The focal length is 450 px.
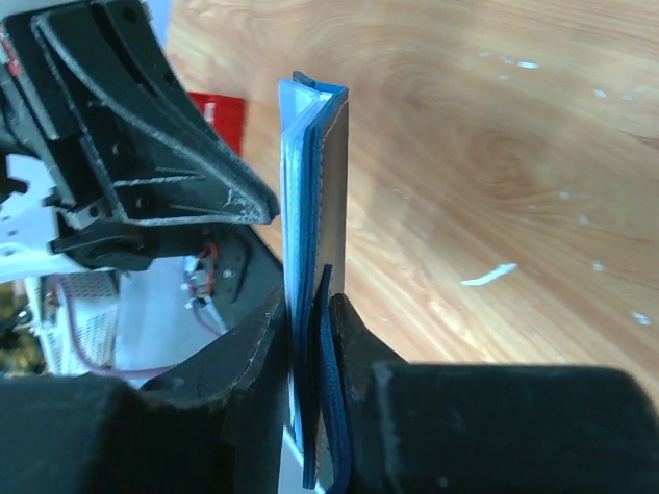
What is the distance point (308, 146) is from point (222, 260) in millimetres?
398

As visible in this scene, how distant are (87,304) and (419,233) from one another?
736mm

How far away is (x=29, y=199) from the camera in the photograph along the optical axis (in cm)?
40.4

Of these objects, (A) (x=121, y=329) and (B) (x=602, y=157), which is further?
(A) (x=121, y=329)

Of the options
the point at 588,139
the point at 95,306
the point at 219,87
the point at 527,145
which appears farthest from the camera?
the point at 95,306

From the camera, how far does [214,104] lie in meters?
0.426

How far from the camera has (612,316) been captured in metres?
0.192

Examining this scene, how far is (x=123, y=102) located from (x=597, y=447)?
20.9 cm

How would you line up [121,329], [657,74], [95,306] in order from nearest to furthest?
1. [657,74]
2. [95,306]
3. [121,329]

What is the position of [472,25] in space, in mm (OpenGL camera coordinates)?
(76, 118, -236)

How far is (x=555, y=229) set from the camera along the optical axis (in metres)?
0.209

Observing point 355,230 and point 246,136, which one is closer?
point 355,230

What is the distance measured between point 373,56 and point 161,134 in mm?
161

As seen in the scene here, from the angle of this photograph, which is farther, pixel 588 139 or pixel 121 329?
pixel 121 329

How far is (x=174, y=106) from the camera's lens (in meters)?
0.207

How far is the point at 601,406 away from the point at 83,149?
0.765ft

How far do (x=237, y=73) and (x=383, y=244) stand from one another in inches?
10.18

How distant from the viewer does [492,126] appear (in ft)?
0.756

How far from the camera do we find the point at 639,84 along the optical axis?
0.586 feet

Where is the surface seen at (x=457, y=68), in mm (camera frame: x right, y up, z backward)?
(71, 99, -245)

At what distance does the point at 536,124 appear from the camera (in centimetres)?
21.3

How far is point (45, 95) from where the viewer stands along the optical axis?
0.614ft

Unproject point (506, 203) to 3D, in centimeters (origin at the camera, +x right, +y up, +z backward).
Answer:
(9.0, 2.2, -22.8)
